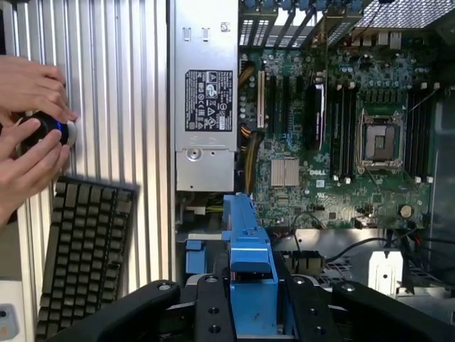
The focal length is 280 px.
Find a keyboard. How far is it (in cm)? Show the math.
Pixel: (92, 213)
Opposite edges: (46, 258), (120, 271)
Size in the image = √((120 - 46)² + (271 - 258)²) = 75 px
Real size ≈ 12.1 cm
Depth = focal length · real size / size in the image = 280 · 12.1 / 75 = 45.2 cm
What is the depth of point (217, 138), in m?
0.301
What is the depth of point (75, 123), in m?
0.465
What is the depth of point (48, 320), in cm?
46.3
